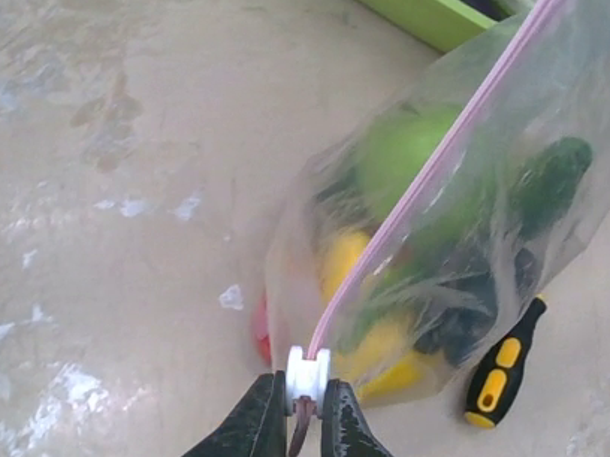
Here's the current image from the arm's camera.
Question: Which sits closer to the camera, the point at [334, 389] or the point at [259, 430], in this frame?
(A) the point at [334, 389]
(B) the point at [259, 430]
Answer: (B) the point at [259, 430]

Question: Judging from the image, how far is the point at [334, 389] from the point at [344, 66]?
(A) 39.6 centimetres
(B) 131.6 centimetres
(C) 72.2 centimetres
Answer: (A) 39.6 centimetres

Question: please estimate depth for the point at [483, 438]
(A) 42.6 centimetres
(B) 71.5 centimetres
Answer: (A) 42.6 centimetres

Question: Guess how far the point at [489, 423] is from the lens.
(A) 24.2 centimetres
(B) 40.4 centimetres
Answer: (B) 40.4 centimetres

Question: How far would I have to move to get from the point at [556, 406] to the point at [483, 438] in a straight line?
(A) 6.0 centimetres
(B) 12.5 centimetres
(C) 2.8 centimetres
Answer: (A) 6.0 centimetres

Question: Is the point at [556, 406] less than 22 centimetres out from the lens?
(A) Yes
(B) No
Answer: (B) No

